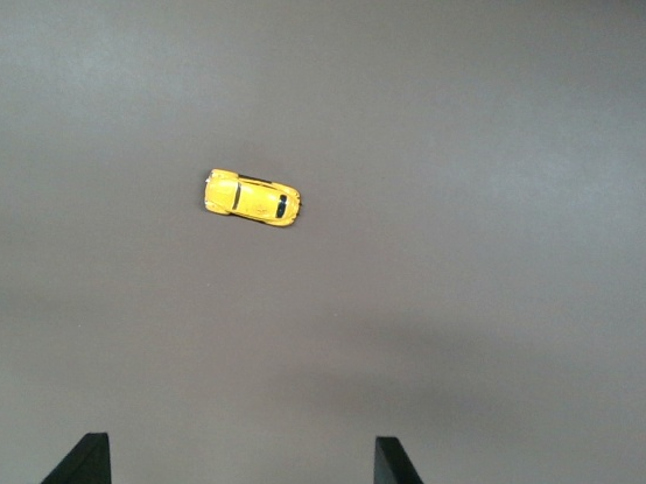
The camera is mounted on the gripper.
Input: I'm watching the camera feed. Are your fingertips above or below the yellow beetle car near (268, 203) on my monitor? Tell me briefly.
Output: The fingertips appear below the yellow beetle car near (268, 203) in the image.
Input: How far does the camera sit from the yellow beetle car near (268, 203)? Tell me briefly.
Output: The depth is 49.0 centimetres.
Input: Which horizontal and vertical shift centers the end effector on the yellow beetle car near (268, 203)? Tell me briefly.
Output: Jog 0.6 centimetres right and 10.6 centimetres up.
